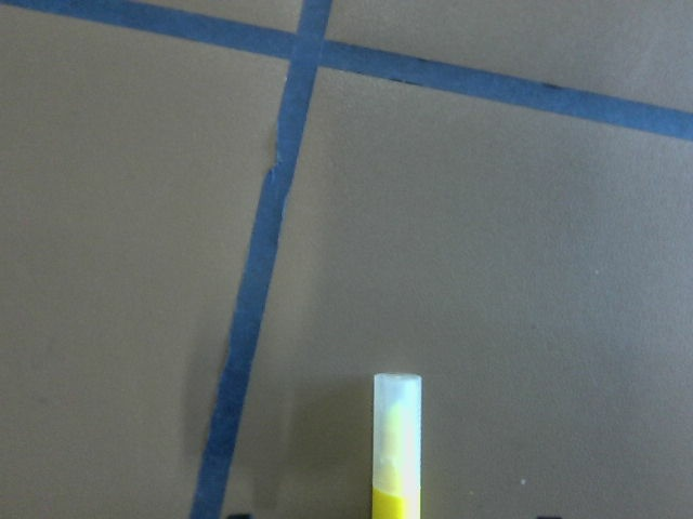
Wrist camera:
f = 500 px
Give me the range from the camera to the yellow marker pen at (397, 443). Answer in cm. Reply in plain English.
The yellow marker pen at (397, 443) appears at a camera distance of 16.3 cm.
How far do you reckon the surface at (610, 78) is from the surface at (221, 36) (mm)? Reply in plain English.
A string stretched from the surface at (610, 78) to the surface at (221, 36) would measure 142 mm.
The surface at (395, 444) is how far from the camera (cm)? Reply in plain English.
The range from the camera to the surface at (395, 444) is 16.3 cm.
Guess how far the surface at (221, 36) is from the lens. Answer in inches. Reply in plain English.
The camera sees the surface at (221, 36) at a depth of 7.1 in.
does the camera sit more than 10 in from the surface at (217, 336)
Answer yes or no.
no
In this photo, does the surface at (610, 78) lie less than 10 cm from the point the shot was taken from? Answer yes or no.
no
